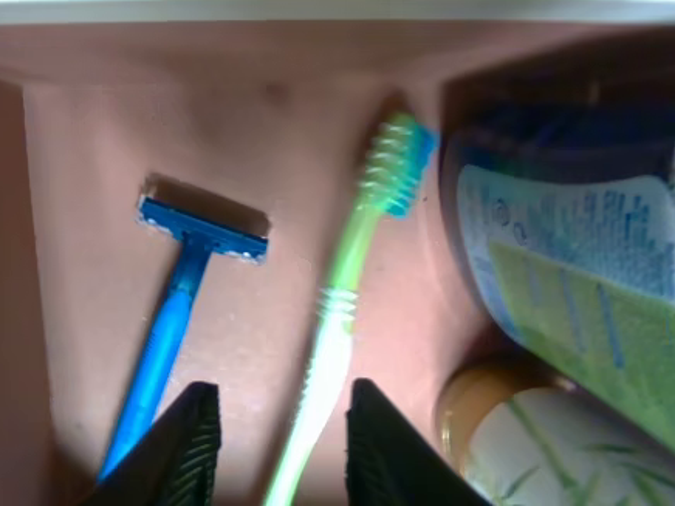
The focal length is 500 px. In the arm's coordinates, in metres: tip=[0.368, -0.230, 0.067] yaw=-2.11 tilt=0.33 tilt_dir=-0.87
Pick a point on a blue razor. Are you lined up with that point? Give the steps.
Blue razor: pixel (206, 237)
Where the gripper would land: (241, 297)
Gap right in the image ~ -0.012 m
Gap up in the image ~ 0.022 m
Image right, in the arm's axes = (cos(yaw), sin(yaw)) = (cos(-2.11), sin(-2.11)) = (-0.513, -0.858)
Image up, in the arm's axes = (-sin(yaw), cos(yaw)) = (0.858, -0.513)
Move = gap right * image right + gap up * image up = -0.012 * (-0.513, -0.858) + 0.022 * (0.858, -0.513) = (0.025, -0.001) m
New position = tip + move = (0.368, -0.230) + (0.025, -0.001) = (0.393, -0.231) m
Distance to move = sqrt(0.025**2 + (-0.001)**2) = 0.025 m
Lined up (within 0.02 m)? 0.025 >= 0.02, so no
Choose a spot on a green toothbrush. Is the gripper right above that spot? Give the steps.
Green toothbrush: pixel (406, 143)
Where the gripper would land: (241, 297)
Gap right in the image ~ 0.052 m
Gap up in the image ~ 0.052 m
Image right, in the arm's axes = (cos(yaw), sin(yaw)) = (cos(-2.11), sin(-2.11)) = (-0.513, -0.858)
Image up, in the arm's axes = (-sin(yaw), cos(yaw)) = (0.858, -0.513)
Move = gap right * image right + gap up * image up = 0.052 * (-0.513, -0.858) + 0.052 * (0.858, -0.513) = (0.018, -0.071) m
New position = tip + move = (0.368, -0.230) + (0.018, -0.071) = (0.386, -0.301) m
Distance to move = sqrt(0.018**2 + (-0.071)**2) = 0.073 m
Lined up (within 0.02 m)? 0.073 >= 0.02, so no
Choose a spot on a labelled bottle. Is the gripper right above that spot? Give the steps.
Labelled bottle: pixel (539, 446)
Where the gripper would land: (241, 297)
Gap right in the image ~ 0.079 m
Gap up in the image ~ -0.030 m
Image right, in the arm's axes = (cos(yaw), sin(yaw)) = (cos(-2.11), sin(-2.11)) = (-0.513, -0.858)
Image up, in the arm's axes = (-sin(yaw), cos(yaw)) = (0.858, -0.513)
Move = gap right * image right + gap up * image up = 0.079 * (-0.513, -0.858) + (-0.030) * (0.858, -0.513) = (-0.066, -0.052) m
New position = tip + move = (0.368, -0.230) + (-0.066, -0.052) = (0.302, -0.282) m
Distance to move = sqrt((-0.066)**2 + (-0.052)**2) = 0.084 m
Lined up (within 0.02 m)? 0.084 >= 0.02, so no
